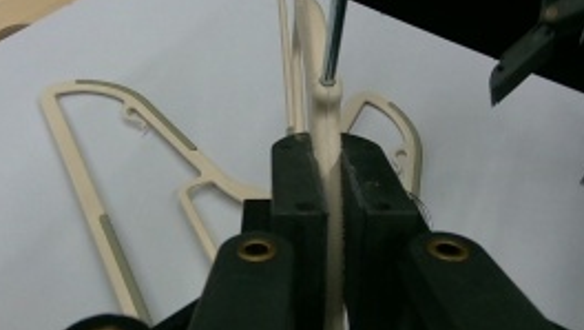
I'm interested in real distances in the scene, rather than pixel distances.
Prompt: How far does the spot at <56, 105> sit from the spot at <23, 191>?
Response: 77 mm

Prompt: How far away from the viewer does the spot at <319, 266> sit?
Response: 79 mm

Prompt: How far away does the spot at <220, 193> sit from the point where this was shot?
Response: 331 mm

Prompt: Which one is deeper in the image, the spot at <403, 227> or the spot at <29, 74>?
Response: the spot at <29, 74>

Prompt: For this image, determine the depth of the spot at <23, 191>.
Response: 308 mm

